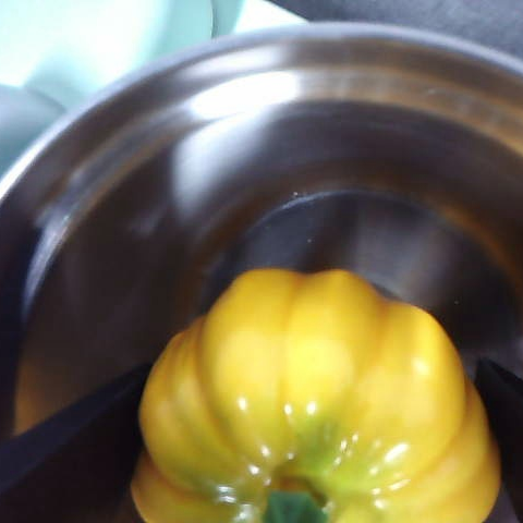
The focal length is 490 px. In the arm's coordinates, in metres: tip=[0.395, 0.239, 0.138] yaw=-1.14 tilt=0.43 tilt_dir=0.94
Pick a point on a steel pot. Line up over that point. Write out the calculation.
Steel pot: pixel (316, 120)
Spot straight below the gripper: (318, 378)
Gap right in the image: about -0.002 m
Gap up in the image: about 0.066 m
Image right, in the arm's axes = (cos(yaw), sin(yaw)) = (cos(-1.14), sin(-1.14)) = (0.418, -0.909)
Image up, in the arm's axes = (-sin(yaw), cos(yaw)) = (0.909, 0.418)
Move = gap right * image right + gap up * image up = -0.002 * (0.418, -0.909) + 0.066 * (0.909, 0.418) = (0.059, 0.029) m
Goal = tip + move = (0.395, 0.239) + (0.059, 0.029) = (0.454, 0.268) m
Length of the move = sqrt(0.059^2 + 0.029^2) = 0.066 m
Lined up to begin with (within 0.02 m)? 0.066 >= 0.02, so no
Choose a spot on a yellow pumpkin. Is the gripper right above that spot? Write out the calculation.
Yellow pumpkin: pixel (316, 404)
Spot straight below the gripper: (318, 378)
Gap right in the image: about 0.007 m
Gap up in the image: about 0.005 m (as if seen from straight overhead; perspective puts the point's pixel below the landing spot)
Image right, in the arm's axes = (cos(yaw), sin(yaw)) = (cos(-1.14), sin(-1.14)) = (0.418, -0.909)
Image up, in the arm's axes = (-sin(yaw), cos(yaw)) = (0.909, 0.418)
Move = gap right * image right + gap up * image up = 0.007 * (0.418, -0.909) + 0.005 * (0.909, 0.418) = (0.007, -0.004) m
Goal = tip + move = (0.395, 0.239) + (0.007, -0.004) = (0.402, 0.235) m
Length of the move = sqrt(0.007^2 + (-0.004)^2) = 0.008 m
Lined up (within 0.02 m)? 0.008 < 0.02, so yes
